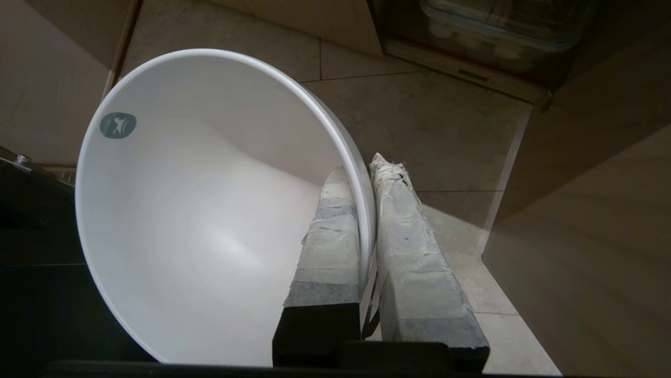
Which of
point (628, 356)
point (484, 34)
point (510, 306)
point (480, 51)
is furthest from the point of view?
point (510, 306)

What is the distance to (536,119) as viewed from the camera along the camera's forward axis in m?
0.784

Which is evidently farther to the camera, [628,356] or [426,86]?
[426,86]

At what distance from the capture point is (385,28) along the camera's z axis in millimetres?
848

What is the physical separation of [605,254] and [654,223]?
6.8cm

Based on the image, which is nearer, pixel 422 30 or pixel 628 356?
pixel 628 356

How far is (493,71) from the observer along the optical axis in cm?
79.7

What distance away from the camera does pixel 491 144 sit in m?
0.910

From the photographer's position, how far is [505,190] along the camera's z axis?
0.846m

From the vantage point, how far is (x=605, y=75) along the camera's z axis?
493 millimetres

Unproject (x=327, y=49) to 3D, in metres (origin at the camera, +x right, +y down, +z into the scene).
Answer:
(-0.028, -0.421, 1.010)

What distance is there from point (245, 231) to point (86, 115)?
1.302 metres

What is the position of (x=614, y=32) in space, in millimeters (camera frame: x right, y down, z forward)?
(430, -243, 516)

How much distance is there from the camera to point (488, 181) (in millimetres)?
915

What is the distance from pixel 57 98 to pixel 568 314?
1.393 meters

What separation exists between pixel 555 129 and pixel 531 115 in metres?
0.221

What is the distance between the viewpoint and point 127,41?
1.180m

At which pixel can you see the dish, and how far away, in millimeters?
[199,220], 169 millimeters
